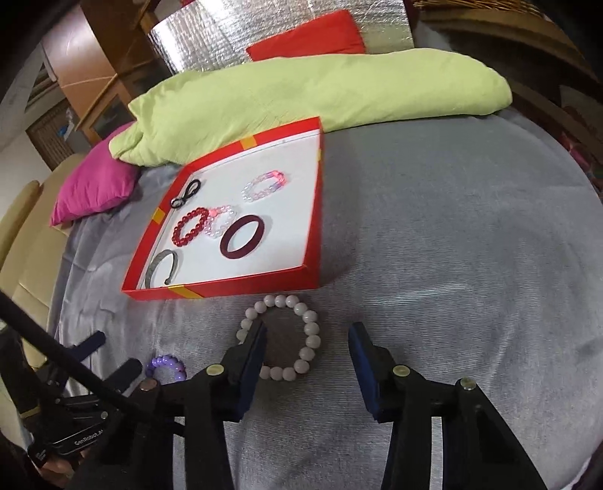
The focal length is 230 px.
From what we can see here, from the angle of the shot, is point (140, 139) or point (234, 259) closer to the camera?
point (234, 259)

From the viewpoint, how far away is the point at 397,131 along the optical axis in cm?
27.1

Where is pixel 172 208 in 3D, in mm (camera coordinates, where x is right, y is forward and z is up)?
(-224, 335, 97)

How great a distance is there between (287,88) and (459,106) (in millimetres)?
275

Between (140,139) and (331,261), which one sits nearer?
(331,261)

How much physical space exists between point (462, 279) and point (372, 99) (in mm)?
282

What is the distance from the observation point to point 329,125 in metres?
0.31

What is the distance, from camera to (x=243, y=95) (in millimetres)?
302

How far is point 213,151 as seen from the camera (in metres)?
0.35

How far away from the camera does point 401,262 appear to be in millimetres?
165

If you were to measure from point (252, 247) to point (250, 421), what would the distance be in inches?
5.93

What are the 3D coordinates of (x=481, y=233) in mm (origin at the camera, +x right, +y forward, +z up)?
(149, 154, 27)

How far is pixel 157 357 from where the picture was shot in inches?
7.26

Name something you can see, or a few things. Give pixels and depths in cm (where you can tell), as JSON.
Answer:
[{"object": "white bead bracelet", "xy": [280, 337]}, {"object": "grey cover", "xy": [452, 263], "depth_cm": 15.0}, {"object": "red tray", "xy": [241, 288], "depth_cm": 18.4}]

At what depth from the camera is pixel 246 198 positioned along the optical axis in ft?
0.86

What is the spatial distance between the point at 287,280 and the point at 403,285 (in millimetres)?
84

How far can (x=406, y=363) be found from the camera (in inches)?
4.95

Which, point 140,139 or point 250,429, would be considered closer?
point 250,429
